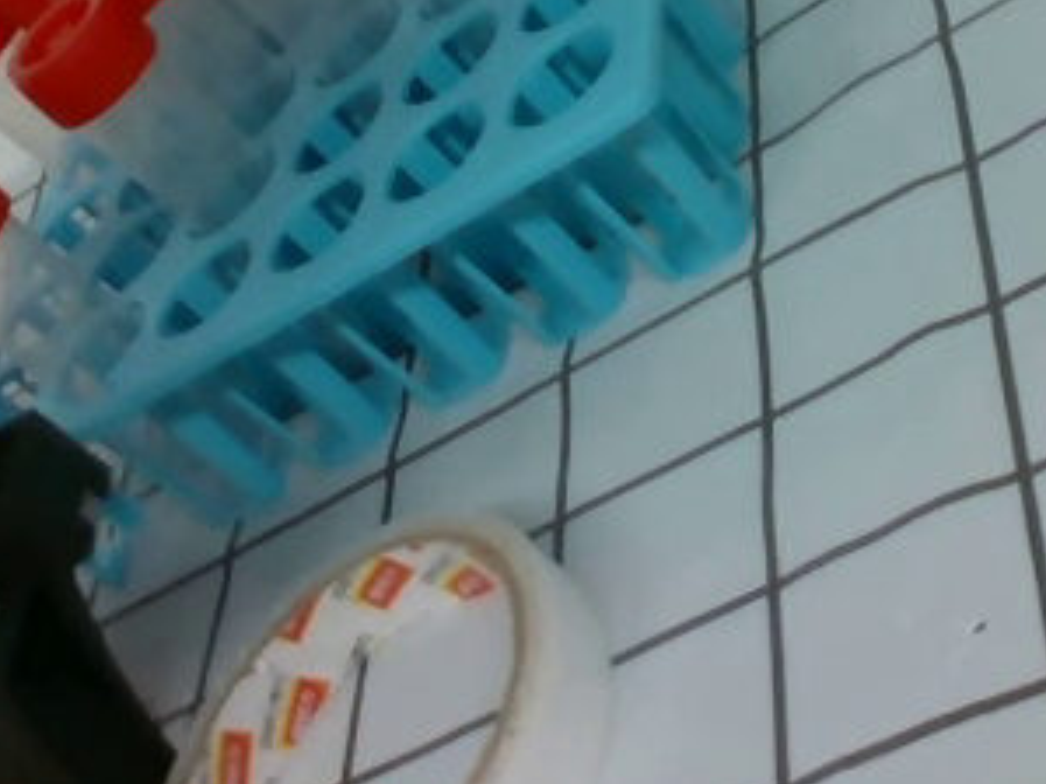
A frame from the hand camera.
The distance from the blue rack at (540, 141) to the red cap at (89, 50) is 10 centimeters.
Relative to the camera, the red cap at (89, 50) sits at a depth of 41 centimeters.
